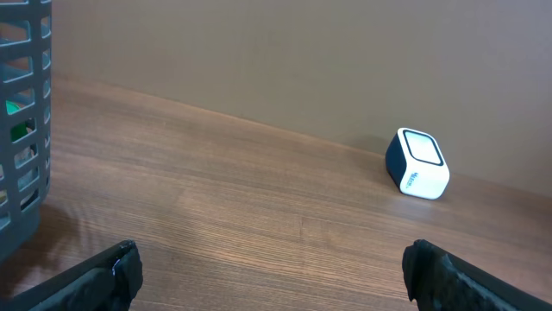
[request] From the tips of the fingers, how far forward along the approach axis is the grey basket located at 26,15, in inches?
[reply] 5.1 in
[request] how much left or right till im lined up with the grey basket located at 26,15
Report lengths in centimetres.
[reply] 16.1 cm left
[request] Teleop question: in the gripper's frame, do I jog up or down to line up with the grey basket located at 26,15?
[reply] up
